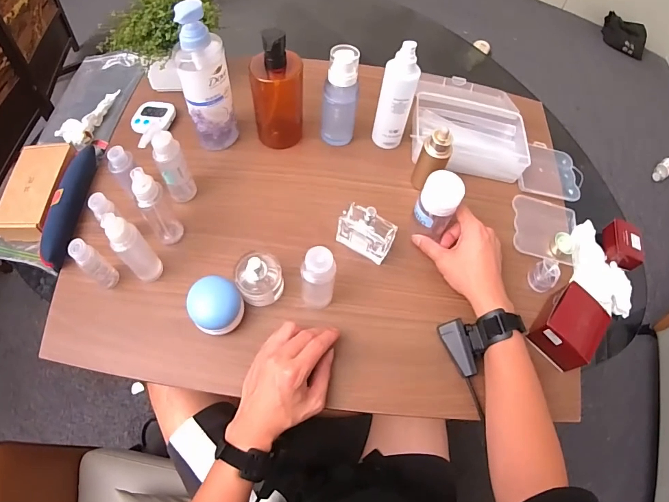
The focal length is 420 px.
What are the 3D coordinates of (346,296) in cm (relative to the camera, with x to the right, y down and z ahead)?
(1.4, 5.5, 51.7)

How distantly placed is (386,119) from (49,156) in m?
0.533

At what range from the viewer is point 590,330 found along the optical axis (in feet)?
1.487

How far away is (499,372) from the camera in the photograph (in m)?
0.435

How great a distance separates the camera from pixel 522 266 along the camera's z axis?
559 mm

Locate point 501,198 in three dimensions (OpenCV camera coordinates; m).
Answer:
(0.255, -0.085, 0.614)

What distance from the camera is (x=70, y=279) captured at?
0.516 metres

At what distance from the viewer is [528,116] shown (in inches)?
27.18

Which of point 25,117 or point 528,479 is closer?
point 528,479

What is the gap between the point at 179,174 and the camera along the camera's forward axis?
51.1 centimetres

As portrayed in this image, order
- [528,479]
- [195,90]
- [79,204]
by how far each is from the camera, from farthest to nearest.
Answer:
[79,204], [195,90], [528,479]

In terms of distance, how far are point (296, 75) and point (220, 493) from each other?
1.653 feet

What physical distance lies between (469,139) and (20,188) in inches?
28.02

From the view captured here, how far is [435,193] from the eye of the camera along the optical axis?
493 mm

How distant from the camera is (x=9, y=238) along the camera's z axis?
56.6 cm

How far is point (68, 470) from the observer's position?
575 millimetres

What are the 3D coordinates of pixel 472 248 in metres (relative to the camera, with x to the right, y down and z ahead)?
(0.163, -0.005, 0.486)

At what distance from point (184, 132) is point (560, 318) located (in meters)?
0.598

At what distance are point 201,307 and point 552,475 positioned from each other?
0.434 meters

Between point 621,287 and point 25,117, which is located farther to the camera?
point 25,117

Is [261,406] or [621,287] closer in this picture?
[261,406]

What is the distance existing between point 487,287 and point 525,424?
0.534ft

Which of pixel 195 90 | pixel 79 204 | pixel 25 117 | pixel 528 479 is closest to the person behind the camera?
pixel 528 479
